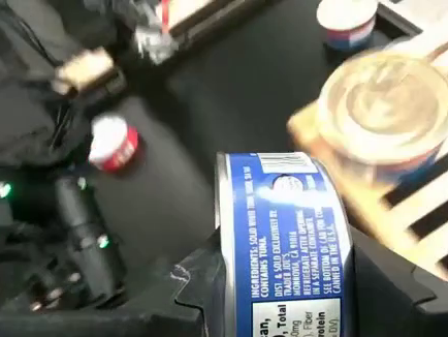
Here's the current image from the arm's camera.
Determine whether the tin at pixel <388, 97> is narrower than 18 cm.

Yes

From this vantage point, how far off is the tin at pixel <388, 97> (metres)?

0.217 m

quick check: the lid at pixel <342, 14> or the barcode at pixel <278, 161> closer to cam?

The barcode

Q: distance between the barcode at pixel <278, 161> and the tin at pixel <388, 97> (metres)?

0.147 m

